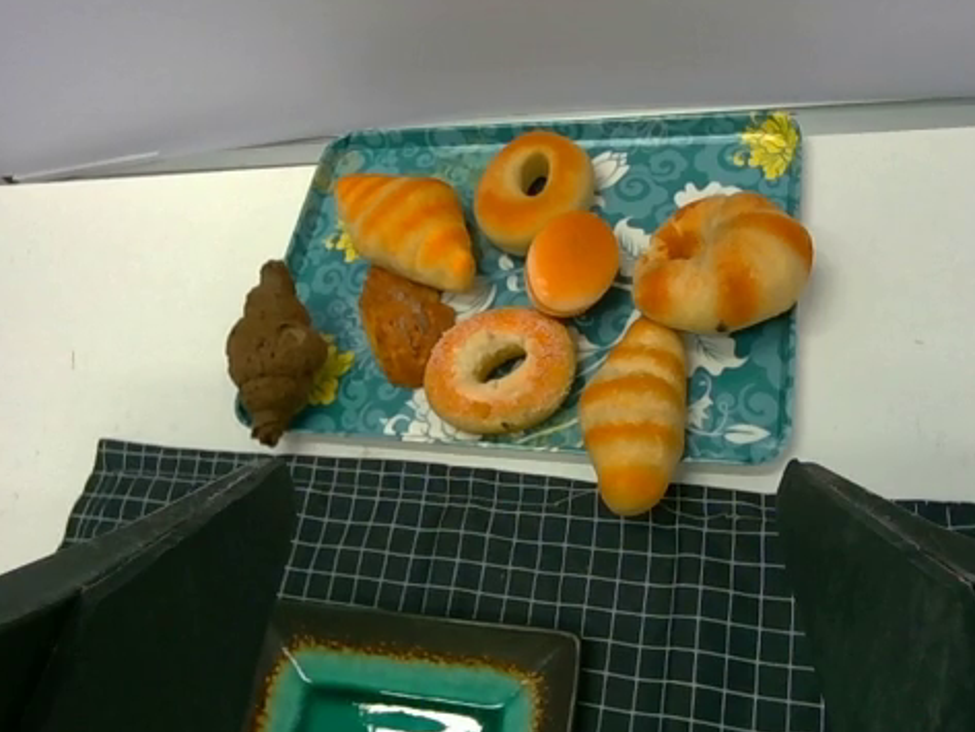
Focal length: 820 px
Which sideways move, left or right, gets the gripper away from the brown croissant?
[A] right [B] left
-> A
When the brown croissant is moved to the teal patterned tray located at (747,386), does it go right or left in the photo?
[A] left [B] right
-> B
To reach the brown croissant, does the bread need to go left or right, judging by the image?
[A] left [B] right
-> A
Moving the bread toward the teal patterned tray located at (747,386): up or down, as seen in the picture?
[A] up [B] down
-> B
